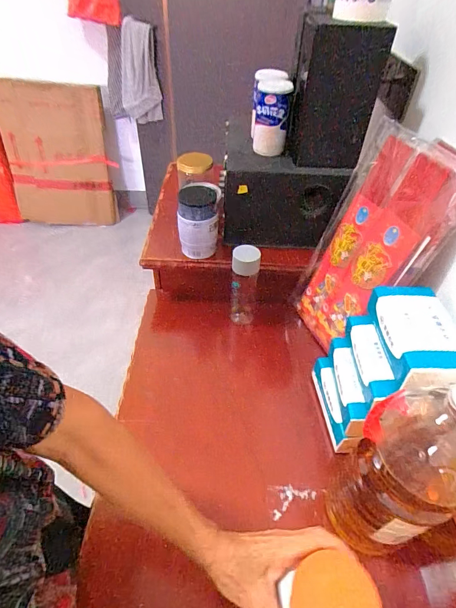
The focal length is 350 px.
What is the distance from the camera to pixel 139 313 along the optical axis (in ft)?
5.864

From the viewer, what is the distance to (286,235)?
78.2 cm

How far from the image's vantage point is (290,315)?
0.820 metres

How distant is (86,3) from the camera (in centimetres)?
161.4

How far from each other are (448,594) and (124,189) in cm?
246.6

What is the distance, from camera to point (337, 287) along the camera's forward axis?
704 millimetres

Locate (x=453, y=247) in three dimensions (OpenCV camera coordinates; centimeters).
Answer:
(34.3, -8.6, 53.7)

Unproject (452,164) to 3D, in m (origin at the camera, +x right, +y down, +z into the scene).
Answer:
(0.323, -0.200, 0.508)

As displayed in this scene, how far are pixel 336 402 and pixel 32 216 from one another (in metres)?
2.229

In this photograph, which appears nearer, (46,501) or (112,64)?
(46,501)

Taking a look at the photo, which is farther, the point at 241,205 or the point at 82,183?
the point at 82,183

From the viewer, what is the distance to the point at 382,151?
23.98 inches

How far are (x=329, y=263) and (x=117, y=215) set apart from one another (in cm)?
184.0

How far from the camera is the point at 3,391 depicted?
0.264 metres

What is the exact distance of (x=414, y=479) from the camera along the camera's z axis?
34.7 centimetres

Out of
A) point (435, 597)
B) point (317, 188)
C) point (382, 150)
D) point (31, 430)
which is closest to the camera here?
point (31, 430)

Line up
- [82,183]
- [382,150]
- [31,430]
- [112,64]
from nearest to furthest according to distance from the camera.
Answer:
[31,430]
[382,150]
[112,64]
[82,183]

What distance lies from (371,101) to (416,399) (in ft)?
1.703

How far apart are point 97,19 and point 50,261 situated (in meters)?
1.233

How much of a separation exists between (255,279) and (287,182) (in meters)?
0.217

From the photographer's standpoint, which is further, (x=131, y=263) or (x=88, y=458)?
(x=131, y=263)

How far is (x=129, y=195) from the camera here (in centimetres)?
240.7

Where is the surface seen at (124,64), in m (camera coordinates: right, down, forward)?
(-0.492, -1.140, 1.684)
